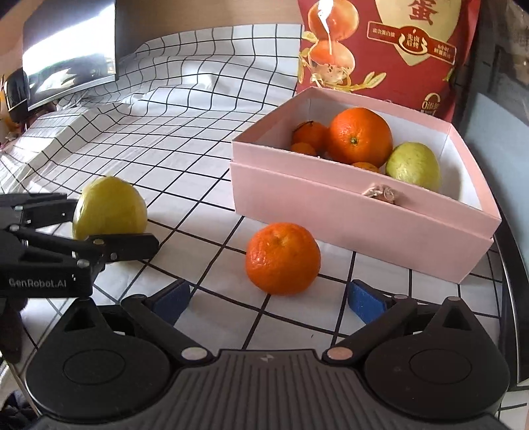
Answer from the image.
If the image were cropped to keep only x >= width / 2, would the part of the pink box at x=432, y=233 be cut out? no
Suppose I rotate this shot 90° counterclockwise to make it portrait. Will the orange at x=283, y=259 sit lower or higher in the frame than the yellow-green fruit at x=111, y=206? higher
